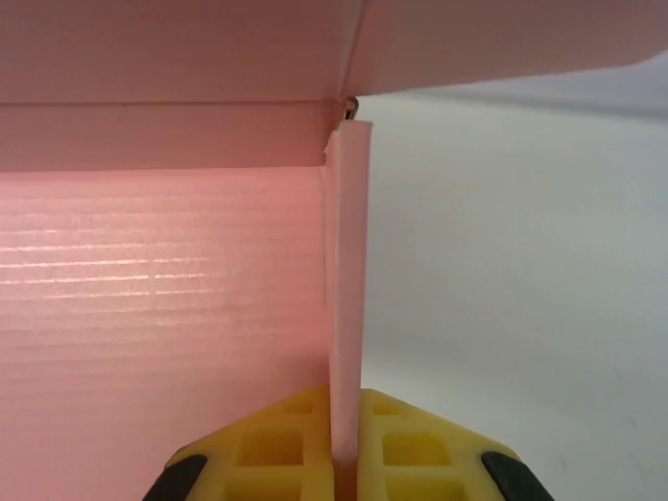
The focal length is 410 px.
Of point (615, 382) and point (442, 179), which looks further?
point (442, 179)

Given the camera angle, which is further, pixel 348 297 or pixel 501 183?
pixel 501 183

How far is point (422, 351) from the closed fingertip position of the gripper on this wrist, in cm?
20.8

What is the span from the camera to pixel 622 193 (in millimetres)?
350

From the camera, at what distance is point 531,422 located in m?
0.26

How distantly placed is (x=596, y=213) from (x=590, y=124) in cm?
11.1

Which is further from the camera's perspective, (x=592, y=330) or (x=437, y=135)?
(x=437, y=135)

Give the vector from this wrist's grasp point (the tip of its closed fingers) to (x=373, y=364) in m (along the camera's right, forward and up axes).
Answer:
(0.025, 0.193, -0.045)

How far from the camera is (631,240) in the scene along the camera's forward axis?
1.067ft

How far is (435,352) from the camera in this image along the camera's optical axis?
0.29 metres

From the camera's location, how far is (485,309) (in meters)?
0.30

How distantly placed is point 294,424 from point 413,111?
1.323ft

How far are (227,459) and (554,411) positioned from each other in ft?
0.87

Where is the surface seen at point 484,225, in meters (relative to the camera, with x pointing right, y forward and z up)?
(0.125, 0.343, 0.020)

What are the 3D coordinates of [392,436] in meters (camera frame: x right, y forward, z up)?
(0.010, 0.071, -0.033)

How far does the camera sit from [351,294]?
0.06 m

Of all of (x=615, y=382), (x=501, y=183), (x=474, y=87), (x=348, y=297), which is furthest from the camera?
(x=474, y=87)

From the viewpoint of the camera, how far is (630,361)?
276 mm

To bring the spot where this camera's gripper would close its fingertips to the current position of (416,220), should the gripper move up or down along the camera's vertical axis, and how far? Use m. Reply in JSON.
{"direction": "up", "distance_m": 0.061}

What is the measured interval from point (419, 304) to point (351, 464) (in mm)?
250

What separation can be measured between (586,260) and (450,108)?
20.4cm

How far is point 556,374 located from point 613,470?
6.0 cm

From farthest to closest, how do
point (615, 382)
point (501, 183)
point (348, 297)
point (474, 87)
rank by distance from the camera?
point (474, 87), point (501, 183), point (615, 382), point (348, 297)

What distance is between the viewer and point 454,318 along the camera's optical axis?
0.30 meters

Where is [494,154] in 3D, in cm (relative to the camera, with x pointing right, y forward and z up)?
(14.9, 38.4, 9.0)

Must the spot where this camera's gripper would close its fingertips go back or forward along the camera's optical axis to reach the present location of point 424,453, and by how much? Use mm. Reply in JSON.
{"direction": "back", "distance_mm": 21}

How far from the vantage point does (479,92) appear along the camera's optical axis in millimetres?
429
